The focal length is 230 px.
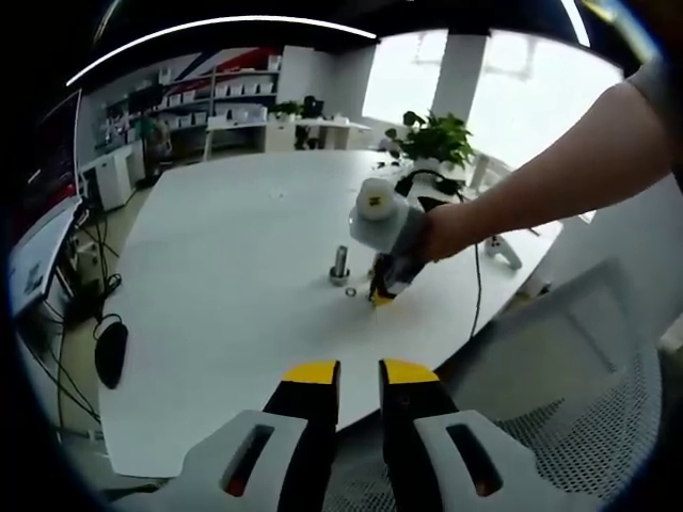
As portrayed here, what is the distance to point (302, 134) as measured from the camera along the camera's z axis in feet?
11.272

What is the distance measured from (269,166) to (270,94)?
475.5cm

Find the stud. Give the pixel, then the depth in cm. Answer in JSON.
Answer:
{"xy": [339, 262], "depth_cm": 36.2}

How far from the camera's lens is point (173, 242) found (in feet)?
1.275

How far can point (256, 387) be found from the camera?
224 millimetres

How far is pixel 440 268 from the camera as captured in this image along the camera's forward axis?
0.475 meters

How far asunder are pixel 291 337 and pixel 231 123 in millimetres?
3122

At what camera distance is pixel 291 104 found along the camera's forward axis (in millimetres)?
2644

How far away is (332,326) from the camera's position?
0.318 metres

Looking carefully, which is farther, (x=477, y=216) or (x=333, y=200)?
(x=333, y=200)

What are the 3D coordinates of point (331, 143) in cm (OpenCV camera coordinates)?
(-40.7, -192.3, 333.6)

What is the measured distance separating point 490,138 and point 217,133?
521.6 cm

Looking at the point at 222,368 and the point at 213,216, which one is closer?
the point at 222,368

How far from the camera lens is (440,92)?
237.3cm

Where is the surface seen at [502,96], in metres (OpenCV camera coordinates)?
(1.713, -1.934, 1.703)

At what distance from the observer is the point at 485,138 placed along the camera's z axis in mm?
2144

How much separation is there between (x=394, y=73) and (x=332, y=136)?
168.9 cm
